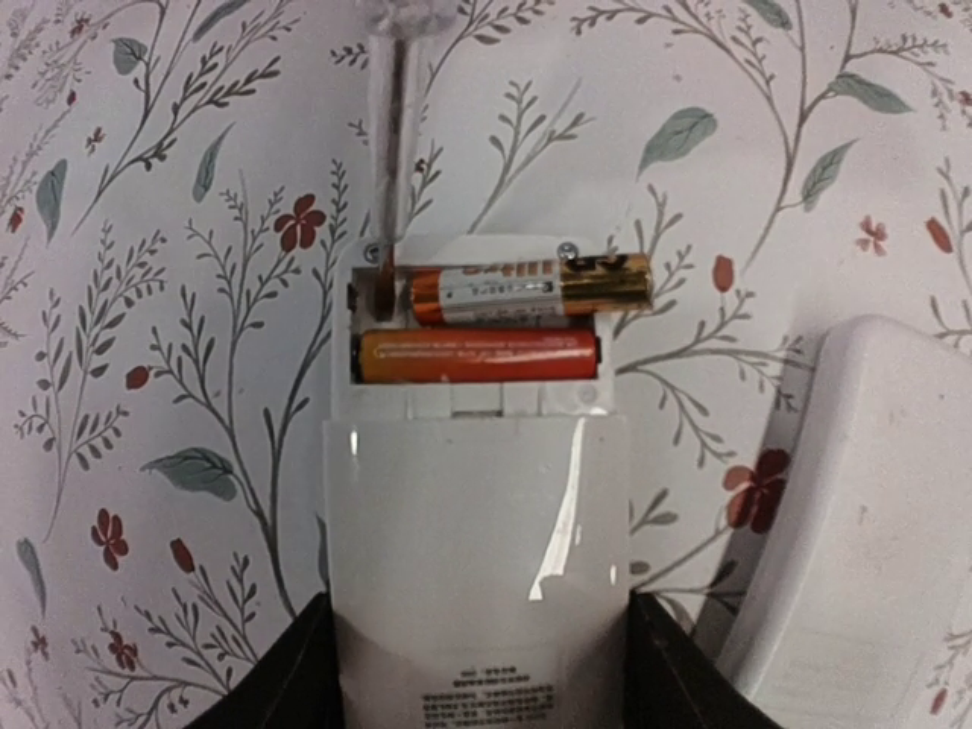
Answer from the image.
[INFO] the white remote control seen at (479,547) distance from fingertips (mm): 22
